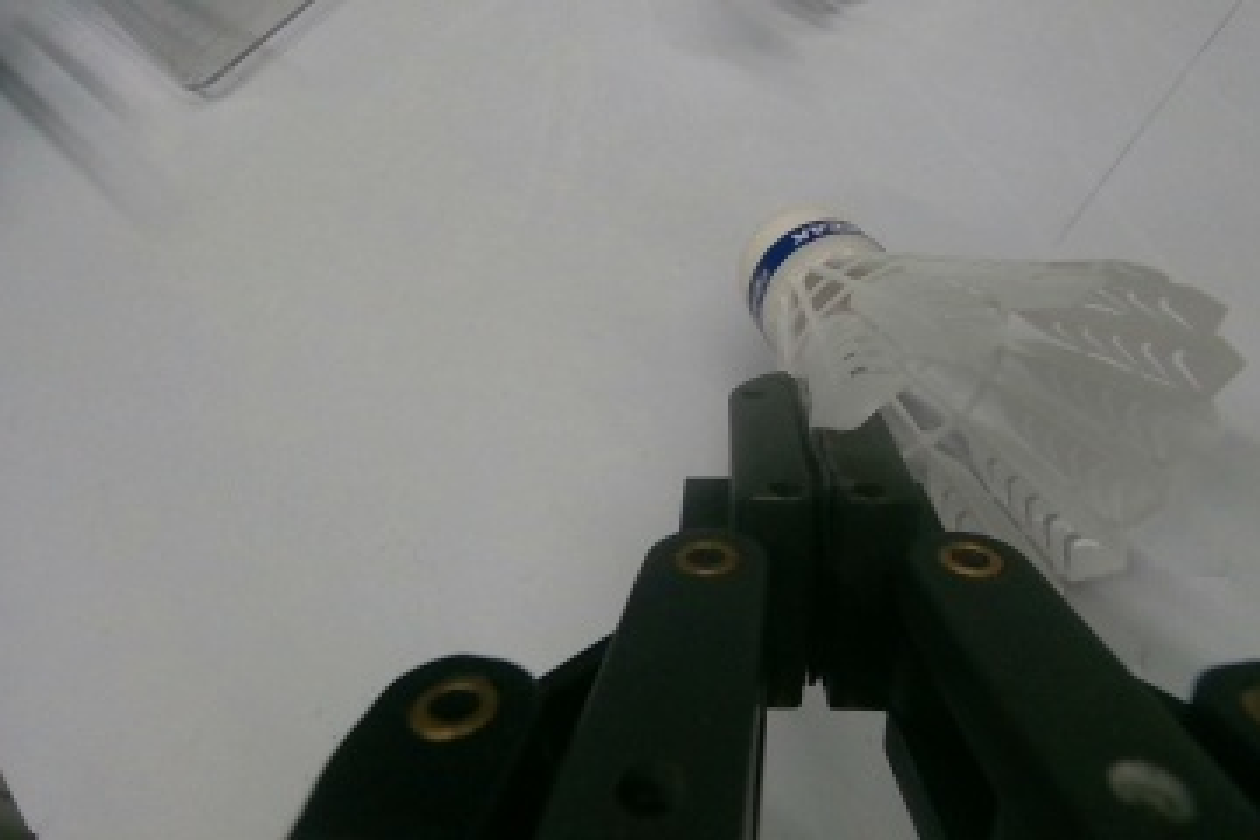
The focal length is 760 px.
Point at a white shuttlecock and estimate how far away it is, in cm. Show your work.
Position in the image: (1041, 372)
Opposite edges: (746, 260), (1177, 455)
Apparent size = sqrt((1177 - 746)**2 + (455 - 260)**2) = 473 px
Real size ~ 7.7 cm
Depth = focal length * real size / apparent size = 760 * 7.7 / 473 = 12.4 cm
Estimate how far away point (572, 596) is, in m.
0.14
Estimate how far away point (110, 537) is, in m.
0.17
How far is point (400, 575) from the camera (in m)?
0.15
